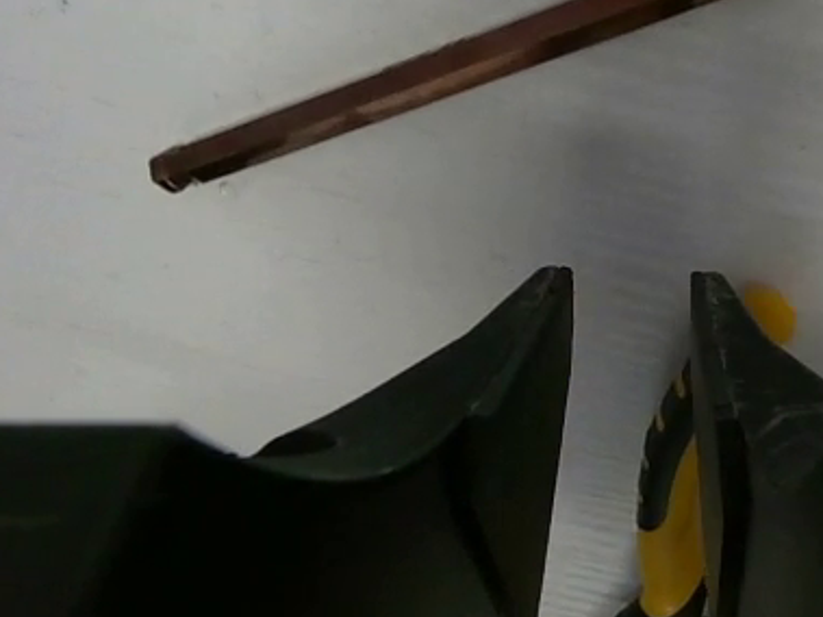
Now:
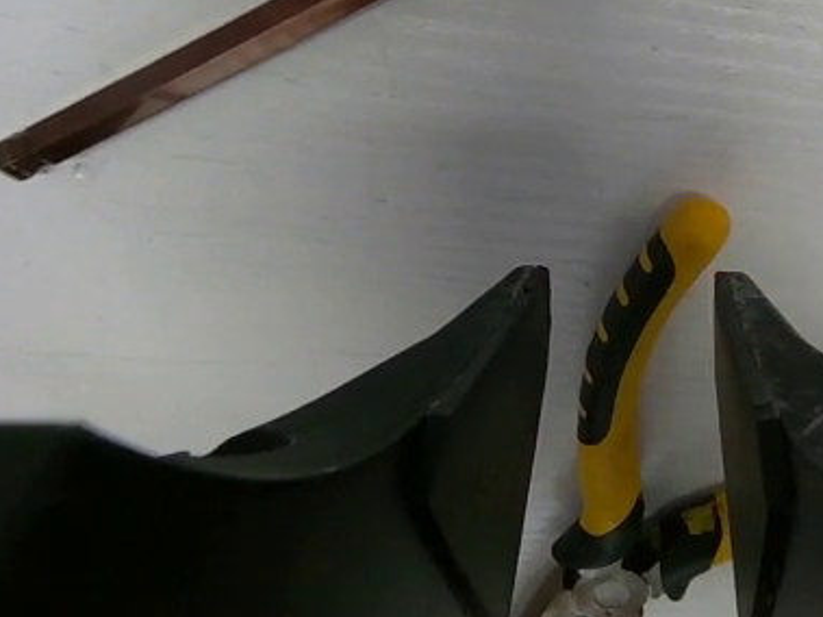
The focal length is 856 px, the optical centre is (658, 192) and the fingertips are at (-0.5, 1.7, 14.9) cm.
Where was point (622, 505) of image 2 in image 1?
[680, 593]
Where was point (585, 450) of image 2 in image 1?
[644, 537]
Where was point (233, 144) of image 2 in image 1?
[368, 185]
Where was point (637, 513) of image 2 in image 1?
[696, 604]
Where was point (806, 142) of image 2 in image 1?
out of view
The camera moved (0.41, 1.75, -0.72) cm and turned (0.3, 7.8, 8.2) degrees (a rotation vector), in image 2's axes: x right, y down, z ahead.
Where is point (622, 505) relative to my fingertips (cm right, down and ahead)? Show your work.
Same point in image 1: (680, 593)
Lens distortion: small
Without the rotation = (680, 593) rotated by (-0.3, -7.8, -8.2) degrees = (621, 600)
Shift in y = 600 − 505 = 95 px
Pixels from centre = 600 − 192 = 408 px
Depth = (focal length × move down − pixels from centre × move ahead) / shift = (856 × 1.75 − 408 × (-0.72)) / 95 = (1498 − (-293.76)) / 95 = 1791.76 / 95 = 18.9 cm
Right of the camera = (x − centre x) × depth / focal length = (622 − 658) × 18.9 / 856 = -0.8 cm
Down from the camera = (y − centre y) × depth / focal length = (505 − 192) × 18.9 / 856 = 6.9 cm
Offset = (right, down, depth) − fingertips = (-0.8, 6.9, 18.9) − (-0.5, 1.7, 14.9) = (-0.3, 5.2, 4.0) cm
Between the fingers? no
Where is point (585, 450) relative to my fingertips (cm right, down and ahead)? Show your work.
Same point in image 1: (644, 537)
Lens distortion: small
Without the rotation = (644, 537) rotated by (-0.3, -7.8, -8.2) degrees = (577, 552)
Shift in y = 552 − 450 = 102 px
Pixels from centre = 552 − 192 = 360 px
Depth = (focal length × move down − pixels from centre × move ahead) / shift = (856 × 1.75 − 360 × (-0.72)) / 102 = (1498 − (-259.2)) / 102 = 1757.2 / 102 = 17.2 cm
Right of the camera = (x − centre x) × depth / focal length = (585 − 658) × 17.2 / 856 = -1.5 cm
Down from the camera = (y − centre y) × depth / focal length = (450 − 192) × 17.2 / 856 = 5.2 cm
Offset = (right, down, depth) − fingertips = (-1.5, 5.2, 17.2) − (-0.5, 1.7, 14.9) = (-1.0, 3.5, 2.3) cm
Between the fingers? no
